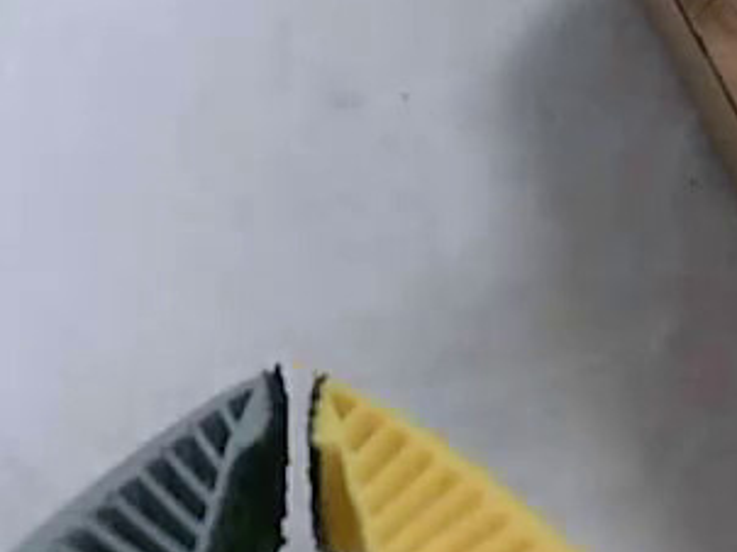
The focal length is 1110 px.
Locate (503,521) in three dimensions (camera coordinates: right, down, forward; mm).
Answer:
(13, 24, 111)

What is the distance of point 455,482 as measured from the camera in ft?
0.385

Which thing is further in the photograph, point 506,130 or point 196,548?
point 506,130

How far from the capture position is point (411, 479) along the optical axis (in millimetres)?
118

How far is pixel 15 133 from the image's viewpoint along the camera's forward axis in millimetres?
255

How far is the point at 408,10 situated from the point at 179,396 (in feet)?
0.309

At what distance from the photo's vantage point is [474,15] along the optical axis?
23.1cm

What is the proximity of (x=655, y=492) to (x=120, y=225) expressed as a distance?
12.2 centimetres

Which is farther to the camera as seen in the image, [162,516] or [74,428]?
[74,428]

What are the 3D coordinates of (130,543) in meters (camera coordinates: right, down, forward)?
(-0.022, 0.025, 0.106)

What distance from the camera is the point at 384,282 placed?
0.703 ft

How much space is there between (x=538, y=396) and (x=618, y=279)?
0.026 meters

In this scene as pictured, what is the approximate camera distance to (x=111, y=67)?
0.254 m

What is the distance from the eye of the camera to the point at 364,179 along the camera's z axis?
22.4 cm

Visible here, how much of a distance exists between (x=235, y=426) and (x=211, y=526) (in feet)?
0.064

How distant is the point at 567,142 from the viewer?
21.5 centimetres

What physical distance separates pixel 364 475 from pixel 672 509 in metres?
0.083

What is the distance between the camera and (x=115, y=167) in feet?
0.799

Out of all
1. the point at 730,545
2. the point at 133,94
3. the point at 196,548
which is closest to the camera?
the point at 196,548

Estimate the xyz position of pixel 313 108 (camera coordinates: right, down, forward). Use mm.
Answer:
(-12, -36, 234)

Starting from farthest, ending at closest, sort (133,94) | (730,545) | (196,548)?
(133,94) → (730,545) → (196,548)

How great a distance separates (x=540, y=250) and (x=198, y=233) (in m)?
0.071
